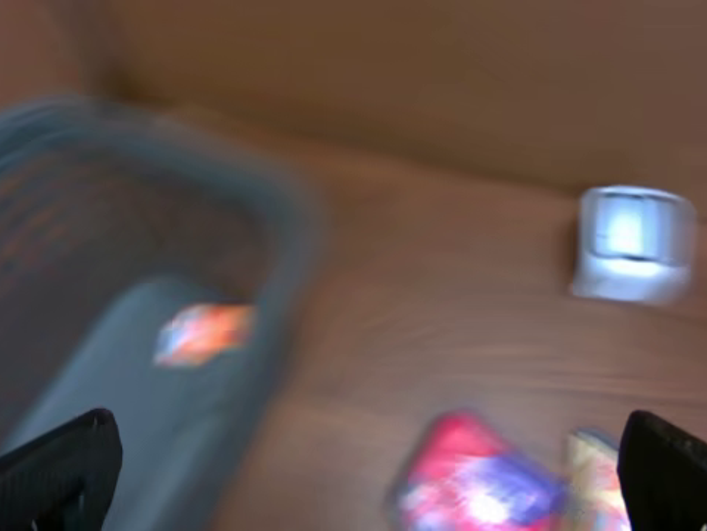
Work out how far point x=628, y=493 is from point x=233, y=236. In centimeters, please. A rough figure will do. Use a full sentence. Going straight from point x=628, y=493 to point x=233, y=236 covers 39 centimeters.
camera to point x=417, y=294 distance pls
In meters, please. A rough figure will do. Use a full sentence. Point x=417, y=294 appears at a camera distance of 0.61 meters.
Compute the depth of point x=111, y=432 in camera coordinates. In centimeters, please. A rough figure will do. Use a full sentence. Point x=111, y=432 is at a depth of 9 centimeters.
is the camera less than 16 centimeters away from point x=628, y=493 Yes.
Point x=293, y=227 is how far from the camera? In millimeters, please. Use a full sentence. Point x=293, y=227 is at a depth of 356 millimeters.
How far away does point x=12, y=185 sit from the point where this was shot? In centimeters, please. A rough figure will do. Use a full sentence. From the lens, point x=12, y=185 is about 39 centimeters away.
